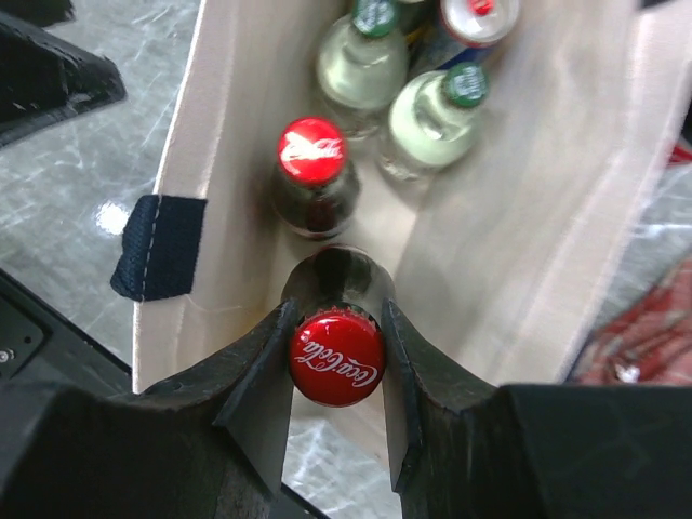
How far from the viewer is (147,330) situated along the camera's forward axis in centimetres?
15.0

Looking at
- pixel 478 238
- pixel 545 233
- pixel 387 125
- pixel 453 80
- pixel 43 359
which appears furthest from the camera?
pixel 43 359

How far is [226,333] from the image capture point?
21.7 centimetres

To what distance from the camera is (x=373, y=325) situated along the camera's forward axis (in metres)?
0.116

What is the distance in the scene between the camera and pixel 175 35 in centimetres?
39.3

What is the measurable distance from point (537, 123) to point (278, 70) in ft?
0.546

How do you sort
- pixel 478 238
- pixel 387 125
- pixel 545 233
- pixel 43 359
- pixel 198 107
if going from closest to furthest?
pixel 198 107 → pixel 545 233 → pixel 478 238 → pixel 387 125 → pixel 43 359

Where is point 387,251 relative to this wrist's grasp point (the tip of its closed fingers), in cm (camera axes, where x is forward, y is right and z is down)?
(26.0, 3.7, -2.4)

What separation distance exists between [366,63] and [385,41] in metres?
0.020

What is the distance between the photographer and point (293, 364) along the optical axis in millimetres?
88

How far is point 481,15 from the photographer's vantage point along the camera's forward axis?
28.1 cm

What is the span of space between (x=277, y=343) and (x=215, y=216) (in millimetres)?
94

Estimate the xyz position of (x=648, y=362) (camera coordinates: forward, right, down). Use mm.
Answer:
(391, 273, 98)

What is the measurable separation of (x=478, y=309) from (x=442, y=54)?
0.194 m

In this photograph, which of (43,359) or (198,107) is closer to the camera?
(198,107)

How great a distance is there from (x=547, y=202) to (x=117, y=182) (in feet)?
1.197

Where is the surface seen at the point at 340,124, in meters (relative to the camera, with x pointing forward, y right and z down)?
(0.360, -0.012, -0.112)

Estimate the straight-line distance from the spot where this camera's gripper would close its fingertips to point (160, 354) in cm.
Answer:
7.0

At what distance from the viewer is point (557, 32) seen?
258 millimetres

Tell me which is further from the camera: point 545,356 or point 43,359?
point 43,359

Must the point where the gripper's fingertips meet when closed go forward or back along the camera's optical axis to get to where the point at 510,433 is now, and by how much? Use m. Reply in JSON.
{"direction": "back", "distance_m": 0.116}

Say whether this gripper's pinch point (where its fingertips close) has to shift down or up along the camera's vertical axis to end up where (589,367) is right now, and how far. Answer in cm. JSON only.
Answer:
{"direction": "down", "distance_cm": 8.6}

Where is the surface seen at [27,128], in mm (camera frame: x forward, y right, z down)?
(131, -102, -40)

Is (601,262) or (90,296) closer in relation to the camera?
(601,262)

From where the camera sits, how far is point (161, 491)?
2.9cm

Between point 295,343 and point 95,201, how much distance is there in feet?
1.225

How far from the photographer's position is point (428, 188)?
0.405 metres
